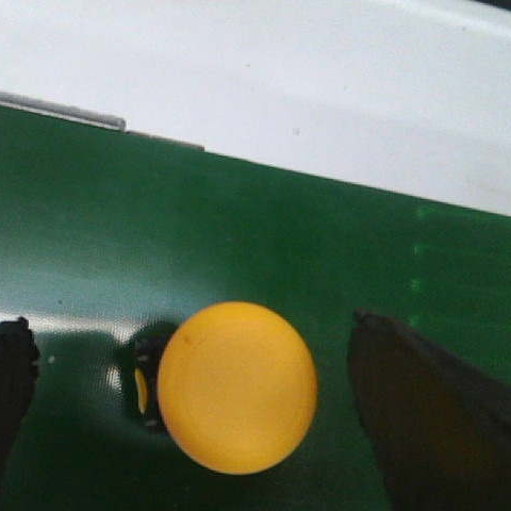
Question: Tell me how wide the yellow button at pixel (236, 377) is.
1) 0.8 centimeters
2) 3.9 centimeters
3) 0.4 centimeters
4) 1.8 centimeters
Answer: 2

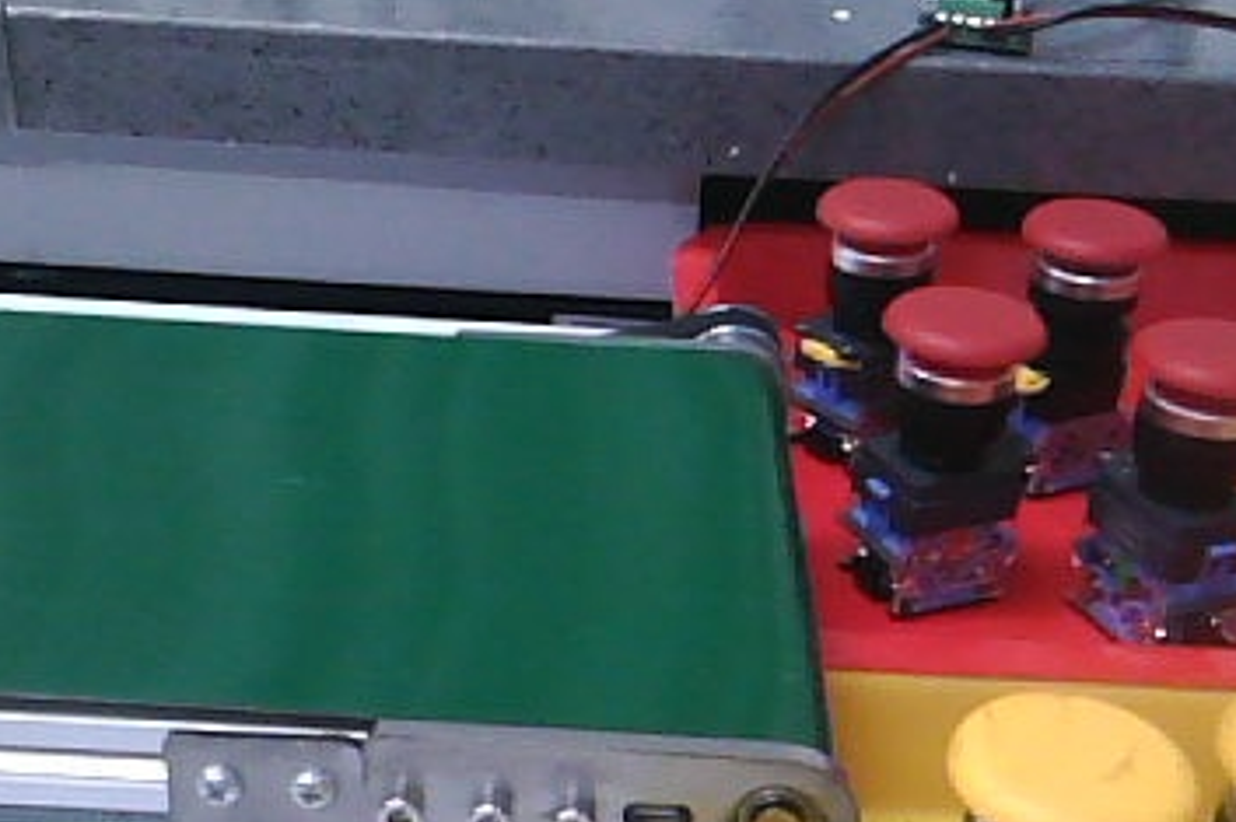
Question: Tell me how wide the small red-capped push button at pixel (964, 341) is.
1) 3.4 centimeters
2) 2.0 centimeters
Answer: 1

